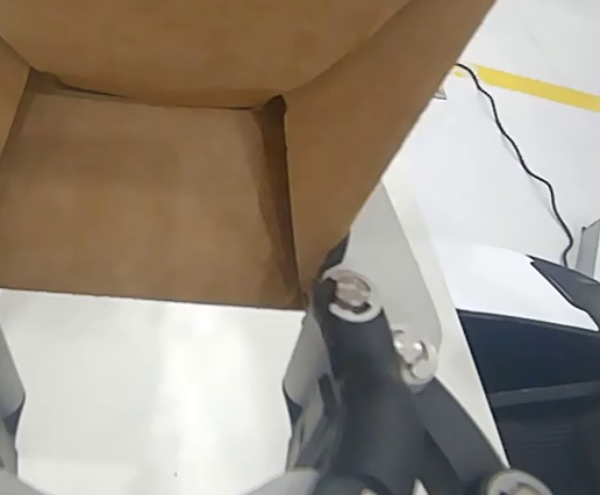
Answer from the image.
- Tell me how far into the scene point x=40, y=222 sits, measured from the camera. No need to be exact.
- 10 cm
- Looking at this photo, is point x=508, y=435 or point x=35, y=202 farther from where the picture was taken?
- Point x=508, y=435
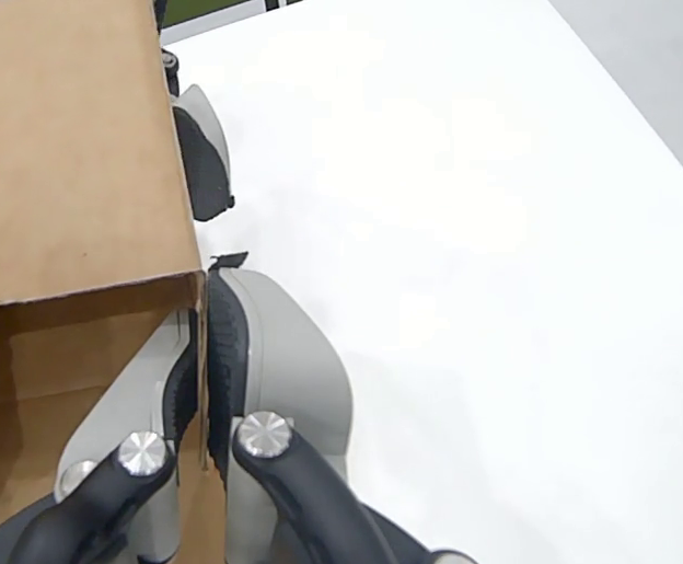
- Tell me how far into the scene point x=438, y=47 sits, measured from the camera. No need to be exact.
- 46 cm
- Looking at this photo, is point x=569, y=447 or point x=298, y=169 farther from where the picture was taken?
- Point x=298, y=169
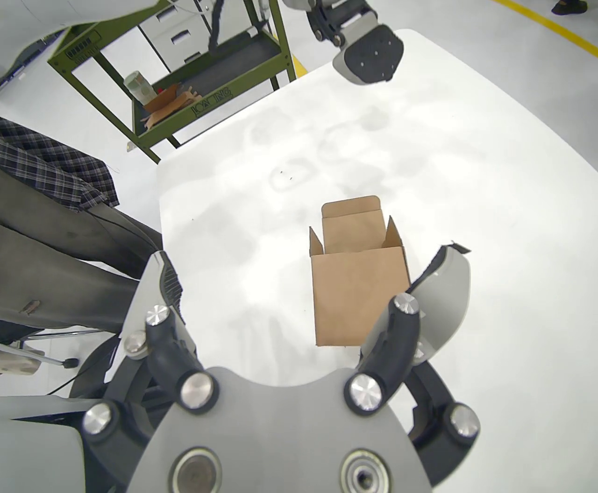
- Tell me how far into the scene the green metal cart @ x=187, y=84 sits, measured from the camera. No need to be exact.
- 88 cm
- Looking at this photo, is point x=77, y=155 or point x=333, y=185 farther from where the picture was taken?
- Point x=77, y=155
